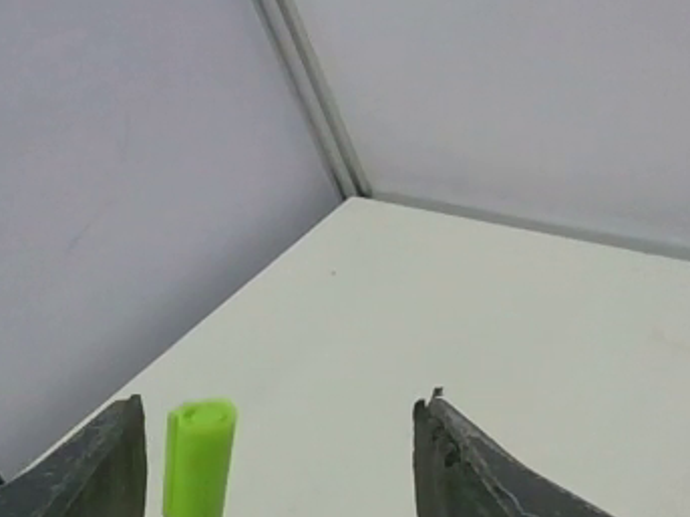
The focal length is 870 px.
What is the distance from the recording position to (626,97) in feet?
2.31

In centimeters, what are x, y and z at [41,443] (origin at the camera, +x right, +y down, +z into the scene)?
(-31.4, 19.1, 86.8)

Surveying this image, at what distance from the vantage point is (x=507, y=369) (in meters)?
0.69

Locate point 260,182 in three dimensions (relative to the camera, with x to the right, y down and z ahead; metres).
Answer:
(-0.097, -0.085, 0.983)

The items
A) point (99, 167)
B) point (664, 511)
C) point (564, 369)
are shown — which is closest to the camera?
point (664, 511)

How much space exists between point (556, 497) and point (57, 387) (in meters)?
0.84

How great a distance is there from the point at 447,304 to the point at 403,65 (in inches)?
9.71

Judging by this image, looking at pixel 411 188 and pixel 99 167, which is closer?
pixel 99 167

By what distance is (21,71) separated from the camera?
787mm

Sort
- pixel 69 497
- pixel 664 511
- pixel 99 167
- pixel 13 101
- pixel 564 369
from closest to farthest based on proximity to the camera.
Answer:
pixel 69 497 < pixel 664 511 < pixel 564 369 < pixel 13 101 < pixel 99 167

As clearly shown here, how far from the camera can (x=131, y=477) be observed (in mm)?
128

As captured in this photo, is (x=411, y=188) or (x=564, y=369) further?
(x=411, y=188)

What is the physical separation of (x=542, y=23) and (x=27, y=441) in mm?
622

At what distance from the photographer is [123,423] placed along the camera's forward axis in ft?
0.41

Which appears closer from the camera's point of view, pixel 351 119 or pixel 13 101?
pixel 13 101

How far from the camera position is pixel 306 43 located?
953mm

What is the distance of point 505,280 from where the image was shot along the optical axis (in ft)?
2.57

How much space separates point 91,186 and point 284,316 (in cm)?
23.1

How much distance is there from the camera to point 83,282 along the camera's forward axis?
2.834ft

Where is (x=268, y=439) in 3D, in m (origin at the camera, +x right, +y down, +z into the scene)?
(-0.065, 0.152, 0.720)

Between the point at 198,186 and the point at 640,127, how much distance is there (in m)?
0.45

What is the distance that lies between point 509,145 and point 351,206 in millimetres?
232

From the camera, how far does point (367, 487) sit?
0.63 m
